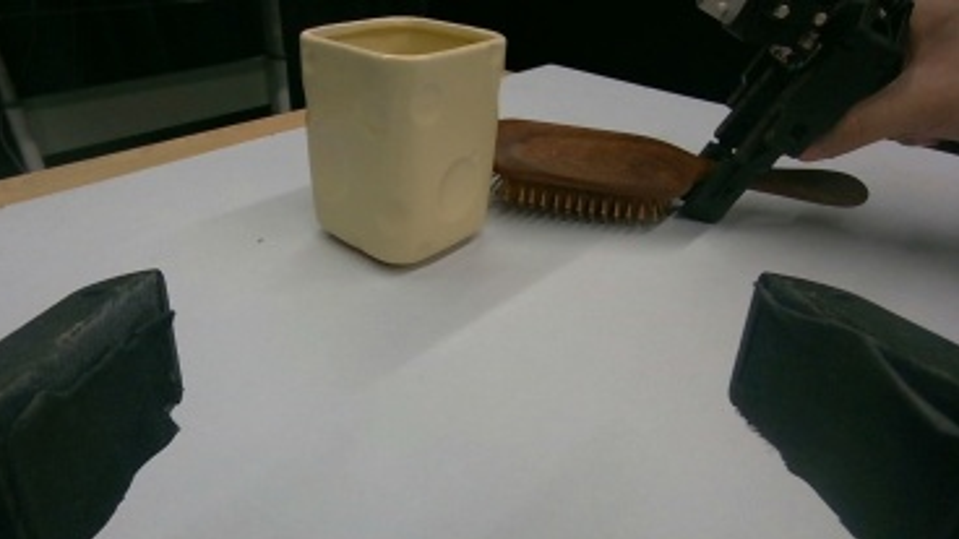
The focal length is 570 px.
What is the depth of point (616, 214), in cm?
35.7
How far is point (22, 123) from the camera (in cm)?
135.7
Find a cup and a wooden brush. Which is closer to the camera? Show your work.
Cup: at (400, 71), depth ≈ 24.0 cm
Wooden brush: at (577, 173), depth ≈ 33.7 cm
Depths: 24.0 < 33.7
Closer: cup
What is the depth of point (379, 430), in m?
0.213
